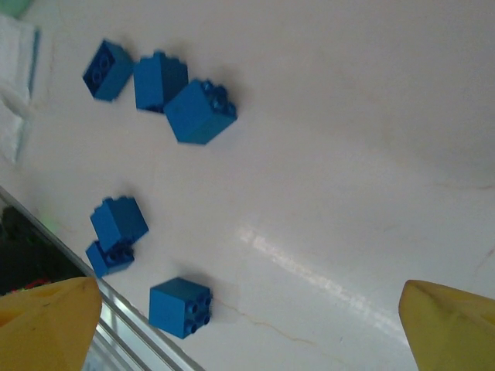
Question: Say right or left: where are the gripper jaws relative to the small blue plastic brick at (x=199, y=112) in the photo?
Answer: Right.

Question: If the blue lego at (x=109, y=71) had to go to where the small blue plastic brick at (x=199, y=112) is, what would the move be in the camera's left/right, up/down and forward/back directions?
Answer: Right 9.4 cm / down 5.4 cm / back 6.4 cm.

